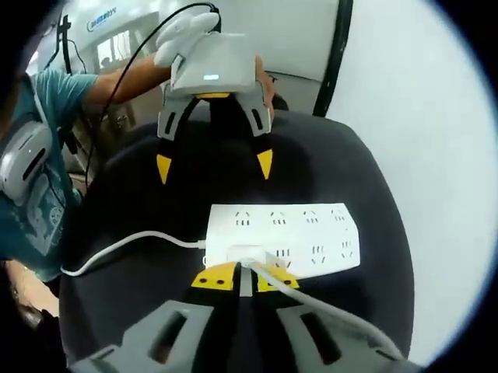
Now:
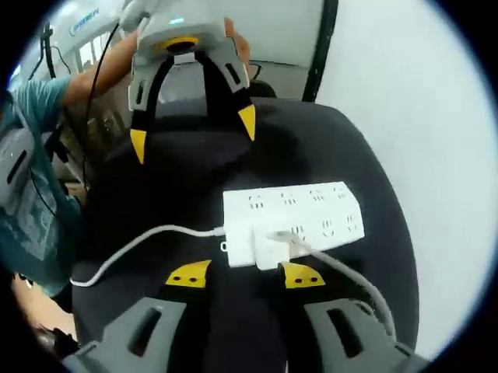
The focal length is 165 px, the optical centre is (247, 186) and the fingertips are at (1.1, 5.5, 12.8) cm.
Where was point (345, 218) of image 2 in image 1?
[340, 244]
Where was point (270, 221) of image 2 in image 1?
[254, 241]
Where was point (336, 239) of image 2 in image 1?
[326, 267]
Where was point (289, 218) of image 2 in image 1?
[275, 240]
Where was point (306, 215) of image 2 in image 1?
[295, 238]
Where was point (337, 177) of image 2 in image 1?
[338, 198]
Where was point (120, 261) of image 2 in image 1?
[107, 257]
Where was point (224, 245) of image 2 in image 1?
[205, 259]
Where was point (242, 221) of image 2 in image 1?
[224, 237]
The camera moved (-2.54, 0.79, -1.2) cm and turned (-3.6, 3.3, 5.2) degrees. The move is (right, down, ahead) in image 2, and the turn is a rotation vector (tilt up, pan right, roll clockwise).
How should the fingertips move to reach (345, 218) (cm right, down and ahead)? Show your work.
Same point in image 1: (340, 244)
Lens distortion: too large to triangulate
Estimated depth ≈ 20.3 cm
Right of the camera ≈ 14.0 cm
Down from the camera ≈ 4.7 cm
Offset = (right, down, depth) - fingertips = (14.0, 4.7, 20.3) - (1.1, 5.5, 12.8) = (12.9, -0.8, 7.5) cm
Would the fingertips close on that exact spot? no
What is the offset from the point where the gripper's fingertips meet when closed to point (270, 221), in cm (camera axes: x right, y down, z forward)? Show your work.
Same point in image 1: (254, 241)
Lens distortion: small
With the camera's turn undone = (254, 241) rotated by (3.6, -3.3, -5.2) degrees = (249, 229)
Disparity in x = 249 - 270 = -21 px
Pixels from centre = 249 - 247 = 2 px
Depth = (focal length × move right - pixels from centre × move ahead) / disparity = (165 × (-2.54) - 2 × (-1.2)) / (-21) = (-419.1 - (-2.4)) / (-21) = -416.7 / (-21) = 19.8 cm
Right of the camera = (x - centre x) × depth / focal length = (270 - 247) × 19.8 / 165 = 2.8 cm
Down from the camera = (y - centre y) × depth / focal length = (221 - 186) × 19.8 / 165 = 4.2 cm
Offset = (right, down, depth) - fingertips = (2.8, 4.2, 19.8) - (1.1, 5.5, 12.8) = (1.7, -1.3, 7.0) cm
Would the fingertips close on that exact spot? no
